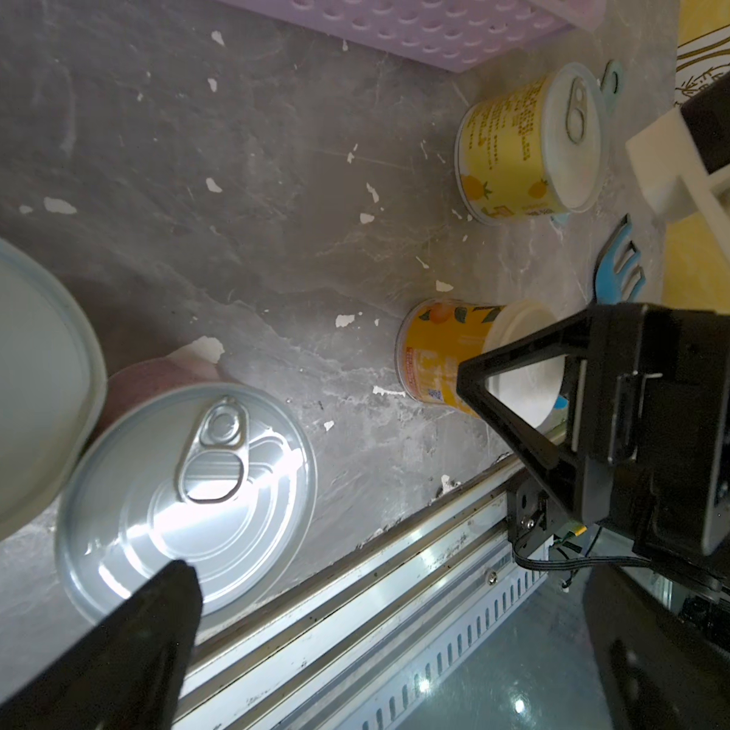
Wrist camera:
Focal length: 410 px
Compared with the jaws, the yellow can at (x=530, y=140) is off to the right.
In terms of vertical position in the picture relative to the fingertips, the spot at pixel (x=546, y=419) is further up.
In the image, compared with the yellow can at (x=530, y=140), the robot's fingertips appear lower.
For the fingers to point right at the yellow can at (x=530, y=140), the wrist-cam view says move up.
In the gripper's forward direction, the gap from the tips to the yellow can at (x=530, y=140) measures 18.5 cm.
